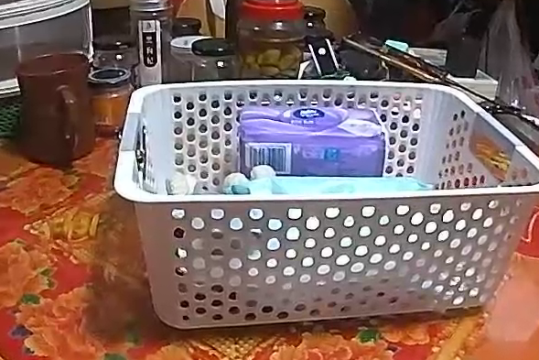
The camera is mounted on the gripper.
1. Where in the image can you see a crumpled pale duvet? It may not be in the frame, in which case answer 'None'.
None
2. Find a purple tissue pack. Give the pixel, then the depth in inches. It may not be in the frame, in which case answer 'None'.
(x=310, y=142), 18.7 in
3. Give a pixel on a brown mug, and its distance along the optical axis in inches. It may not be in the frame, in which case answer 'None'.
(x=58, y=106), 24.6 in
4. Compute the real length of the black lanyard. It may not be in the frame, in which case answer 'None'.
None
